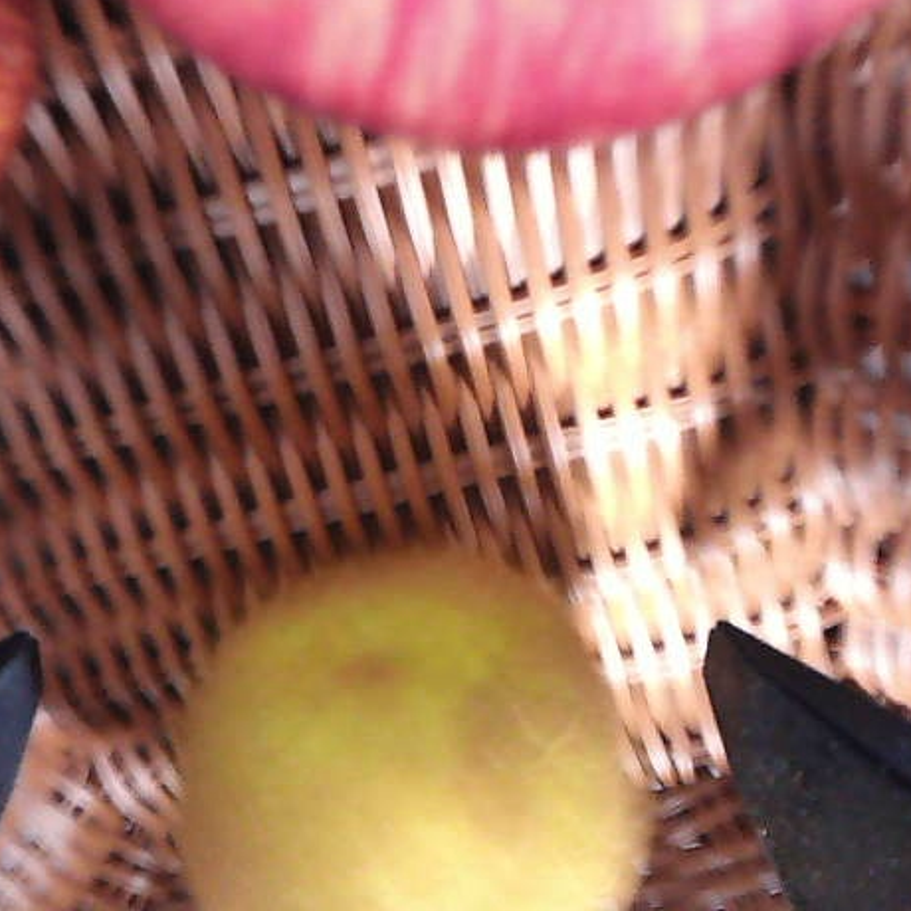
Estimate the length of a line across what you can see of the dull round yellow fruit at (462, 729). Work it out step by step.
True size ~ 5.3 cm
Edges: (183, 729), (620, 729)
Size in the image = 620 - 183 = 437 px
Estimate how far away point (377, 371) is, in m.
0.126
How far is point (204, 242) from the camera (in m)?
0.118
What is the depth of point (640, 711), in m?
0.155
